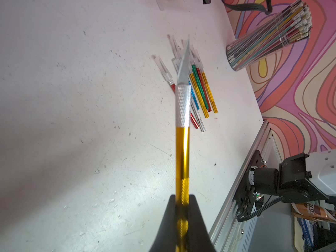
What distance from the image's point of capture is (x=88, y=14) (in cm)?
18.5

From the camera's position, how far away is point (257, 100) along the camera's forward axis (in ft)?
1.833

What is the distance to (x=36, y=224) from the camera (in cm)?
13.2

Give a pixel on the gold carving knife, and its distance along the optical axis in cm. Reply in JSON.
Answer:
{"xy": [182, 152], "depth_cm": 7.7}

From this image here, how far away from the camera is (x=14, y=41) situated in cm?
14.2

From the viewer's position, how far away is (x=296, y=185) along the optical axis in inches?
10.65

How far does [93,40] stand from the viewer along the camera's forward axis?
0.605 ft

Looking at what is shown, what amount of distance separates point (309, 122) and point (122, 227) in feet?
2.141

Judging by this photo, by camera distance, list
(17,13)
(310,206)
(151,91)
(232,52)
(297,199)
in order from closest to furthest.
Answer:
(17,13) → (151,91) → (297,199) → (232,52) → (310,206)

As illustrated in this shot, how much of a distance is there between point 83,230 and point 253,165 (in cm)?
41.0

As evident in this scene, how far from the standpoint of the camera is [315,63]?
1.298 ft

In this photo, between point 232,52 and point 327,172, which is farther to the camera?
point 232,52

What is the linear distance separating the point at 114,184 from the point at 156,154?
66mm

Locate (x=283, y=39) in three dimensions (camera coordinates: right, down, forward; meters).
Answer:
(0.281, -0.196, 0.314)

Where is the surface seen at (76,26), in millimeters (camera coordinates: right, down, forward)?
(-107, -110, 175)

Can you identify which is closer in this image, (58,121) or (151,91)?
(58,121)

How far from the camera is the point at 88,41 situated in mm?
180

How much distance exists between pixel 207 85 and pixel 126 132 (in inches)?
8.31
